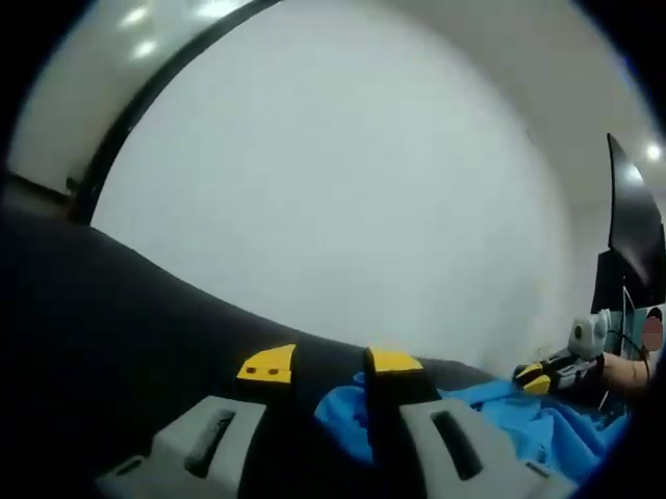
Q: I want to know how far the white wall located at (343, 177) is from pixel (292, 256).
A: 219 millimetres
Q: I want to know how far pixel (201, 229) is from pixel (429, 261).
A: 574 millimetres
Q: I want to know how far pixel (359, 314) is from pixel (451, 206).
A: 425 millimetres
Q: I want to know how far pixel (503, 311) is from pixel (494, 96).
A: 1203 millimetres
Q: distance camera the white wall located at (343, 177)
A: 500 millimetres
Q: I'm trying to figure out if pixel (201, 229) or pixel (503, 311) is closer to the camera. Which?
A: Pixel (201, 229)
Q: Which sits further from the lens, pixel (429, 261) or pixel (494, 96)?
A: Pixel (494, 96)
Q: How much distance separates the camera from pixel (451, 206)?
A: 604 millimetres
